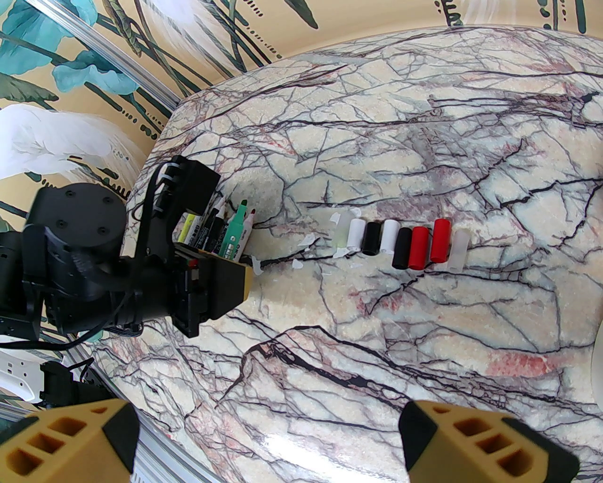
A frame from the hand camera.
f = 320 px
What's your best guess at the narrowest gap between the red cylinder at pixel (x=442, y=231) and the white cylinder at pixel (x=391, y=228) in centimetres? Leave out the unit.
3.6
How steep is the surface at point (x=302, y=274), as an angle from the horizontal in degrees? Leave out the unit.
0
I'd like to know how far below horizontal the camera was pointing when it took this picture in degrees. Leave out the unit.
50
